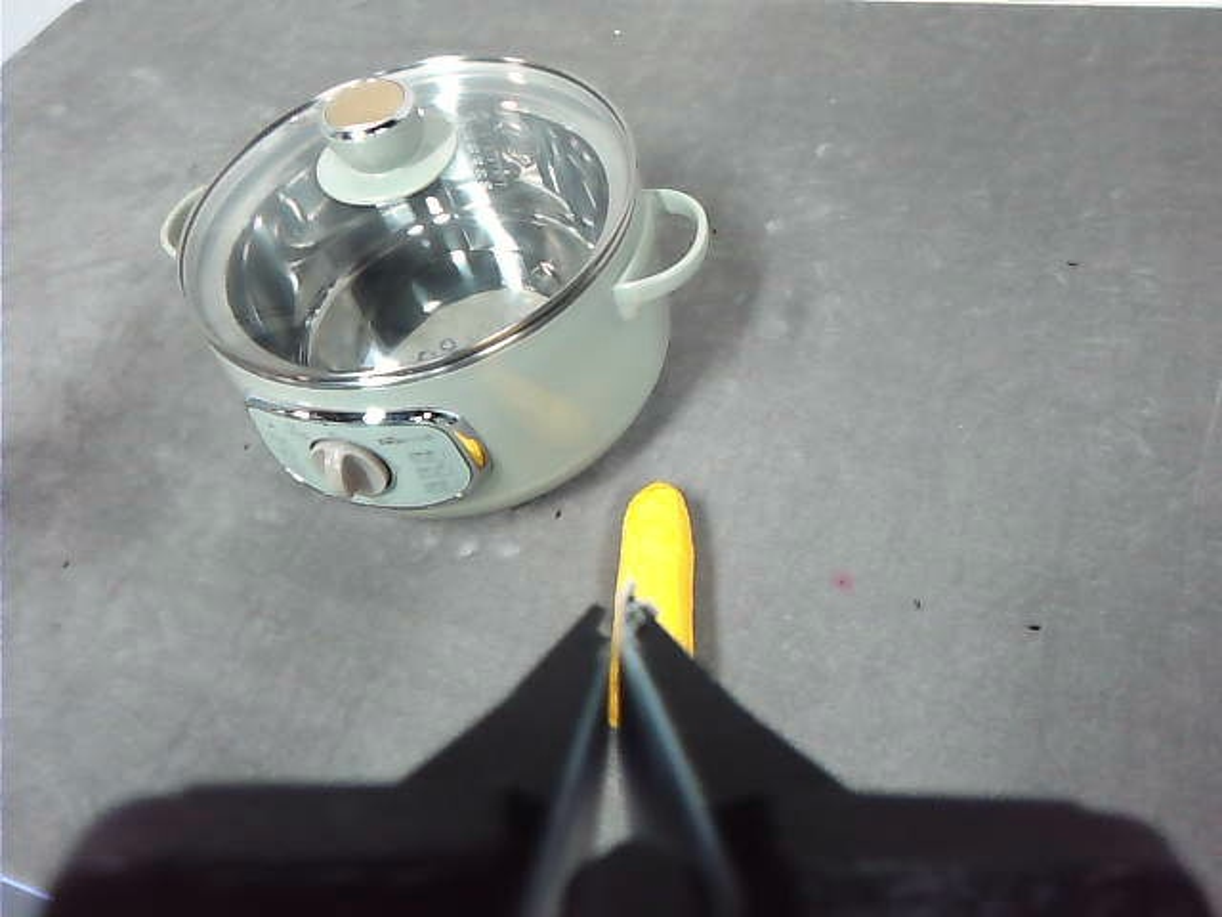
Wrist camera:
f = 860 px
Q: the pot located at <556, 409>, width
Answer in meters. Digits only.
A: 0.239
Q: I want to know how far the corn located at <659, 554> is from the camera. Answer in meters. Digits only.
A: 0.418
